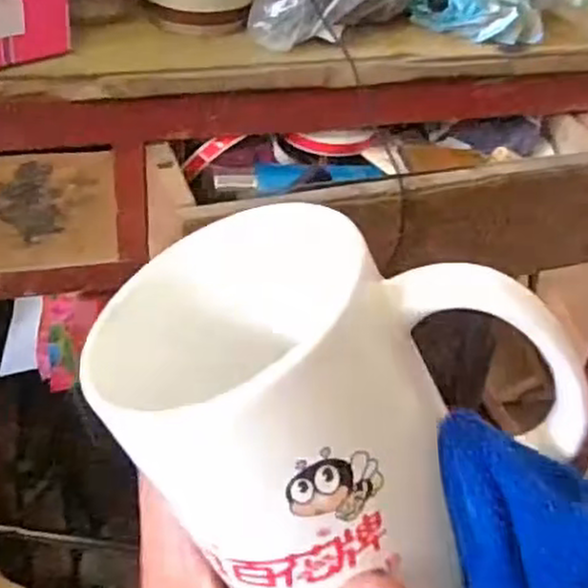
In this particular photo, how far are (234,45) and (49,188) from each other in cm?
19.1

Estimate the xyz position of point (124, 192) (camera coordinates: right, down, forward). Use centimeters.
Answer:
(-14.2, -8.6, 59.0)

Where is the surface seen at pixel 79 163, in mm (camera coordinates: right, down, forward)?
(-173, -106, 565)

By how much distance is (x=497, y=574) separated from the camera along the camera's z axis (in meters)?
0.190

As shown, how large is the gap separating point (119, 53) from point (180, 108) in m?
0.070

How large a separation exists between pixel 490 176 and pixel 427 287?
411 millimetres

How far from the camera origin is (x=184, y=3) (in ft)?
1.798

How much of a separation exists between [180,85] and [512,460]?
0.414 meters

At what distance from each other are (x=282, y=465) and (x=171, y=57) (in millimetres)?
468

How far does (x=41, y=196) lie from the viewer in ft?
1.898

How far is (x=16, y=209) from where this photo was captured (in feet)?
1.906

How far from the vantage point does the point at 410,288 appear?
0.608 feet

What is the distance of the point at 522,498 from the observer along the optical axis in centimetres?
18.8

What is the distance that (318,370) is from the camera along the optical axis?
162mm

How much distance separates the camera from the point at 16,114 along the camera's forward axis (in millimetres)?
523

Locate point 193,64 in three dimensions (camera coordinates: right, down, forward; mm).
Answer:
(-83, -187, 566)

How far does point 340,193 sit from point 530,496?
1.267 ft

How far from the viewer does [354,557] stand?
0.611 feet
